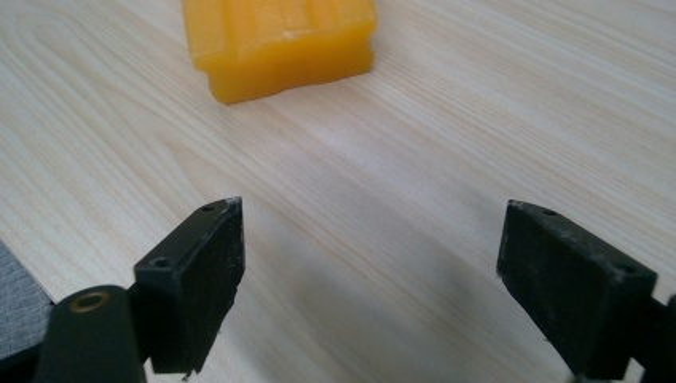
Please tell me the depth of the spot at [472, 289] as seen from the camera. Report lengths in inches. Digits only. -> 4.8
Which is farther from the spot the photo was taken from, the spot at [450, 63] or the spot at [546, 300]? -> spot at [450, 63]
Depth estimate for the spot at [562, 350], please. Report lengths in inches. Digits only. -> 2.8
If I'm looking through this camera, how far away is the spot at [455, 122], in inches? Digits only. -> 5.7
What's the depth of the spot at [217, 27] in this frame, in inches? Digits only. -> 5.0
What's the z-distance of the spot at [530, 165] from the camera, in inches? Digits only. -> 5.4
